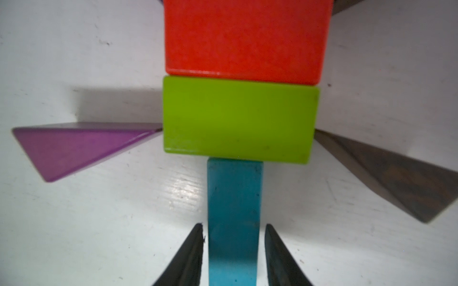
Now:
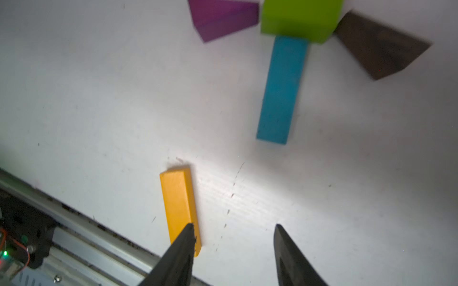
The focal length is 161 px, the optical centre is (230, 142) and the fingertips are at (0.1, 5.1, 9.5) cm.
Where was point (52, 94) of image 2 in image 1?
out of view
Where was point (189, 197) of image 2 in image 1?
out of view
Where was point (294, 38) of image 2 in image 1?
[239, 162]
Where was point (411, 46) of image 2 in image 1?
[439, 187]
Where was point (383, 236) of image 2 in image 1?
out of view
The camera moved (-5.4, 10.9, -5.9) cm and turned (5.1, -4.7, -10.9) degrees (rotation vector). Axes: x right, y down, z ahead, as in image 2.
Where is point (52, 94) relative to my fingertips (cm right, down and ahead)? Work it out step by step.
Match in image 1: out of view, so can't triangulate
Estimated depth: about 20.1 cm
Right of the camera: about -22.3 cm
Down from the camera: about -5.6 cm
From the fingertips = (right, down, depth) - fingertips = (-22.3, -5.6, 20.1) - (0.1, 5.1, 9.5) = (-22.4, -10.7, 10.6) cm
If I closed now, would that point be between the fingertips? no
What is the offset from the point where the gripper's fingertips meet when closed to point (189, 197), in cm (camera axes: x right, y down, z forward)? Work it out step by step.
Match in image 1: out of view, so can't triangulate
Estimated depth: about 17.3 cm
Right of the camera: about -4.4 cm
Down from the camera: about 5.6 cm
From the fingertips = (right, down, depth) - fingertips = (-4.4, 5.6, 17.3) - (0.1, 5.1, 9.5) = (-4.5, 0.5, 7.8) cm
If I closed now, would that point be between the fingertips? no
